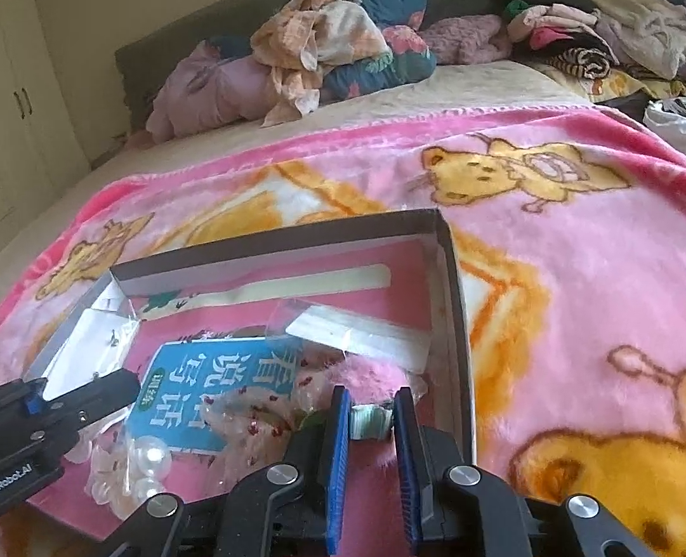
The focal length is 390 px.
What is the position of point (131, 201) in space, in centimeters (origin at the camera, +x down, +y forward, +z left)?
(-14.4, 62.6, 38.5)

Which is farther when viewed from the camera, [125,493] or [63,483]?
[63,483]

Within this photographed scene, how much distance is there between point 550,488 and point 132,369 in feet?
0.88

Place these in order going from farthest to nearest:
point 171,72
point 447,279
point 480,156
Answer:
point 171,72 → point 480,156 → point 447,279

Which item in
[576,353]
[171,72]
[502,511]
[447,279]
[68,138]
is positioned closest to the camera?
[502,511]

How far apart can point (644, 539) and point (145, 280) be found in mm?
390

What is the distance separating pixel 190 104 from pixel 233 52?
1.836 feet

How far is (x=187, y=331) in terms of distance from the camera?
0.27 meters

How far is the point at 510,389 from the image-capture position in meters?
0.17

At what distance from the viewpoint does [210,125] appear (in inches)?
47.98

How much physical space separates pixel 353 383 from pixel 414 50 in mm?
1089

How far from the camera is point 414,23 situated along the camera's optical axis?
43.41 inches

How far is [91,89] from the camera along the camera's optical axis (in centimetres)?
205.9

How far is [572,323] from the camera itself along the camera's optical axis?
0.611 ft

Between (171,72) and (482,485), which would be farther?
(171,72)

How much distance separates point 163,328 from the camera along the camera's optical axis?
0.28m

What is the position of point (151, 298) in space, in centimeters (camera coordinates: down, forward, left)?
(1.6, 32.7, 17.6)

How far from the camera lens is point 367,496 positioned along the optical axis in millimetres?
138

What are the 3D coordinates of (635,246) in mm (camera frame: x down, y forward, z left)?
(-27, 223, -210)

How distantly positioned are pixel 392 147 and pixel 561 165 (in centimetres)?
23.1

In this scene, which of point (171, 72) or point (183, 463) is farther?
point (171, 72)

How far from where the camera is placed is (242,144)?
2.829ft

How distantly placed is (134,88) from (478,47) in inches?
74.19
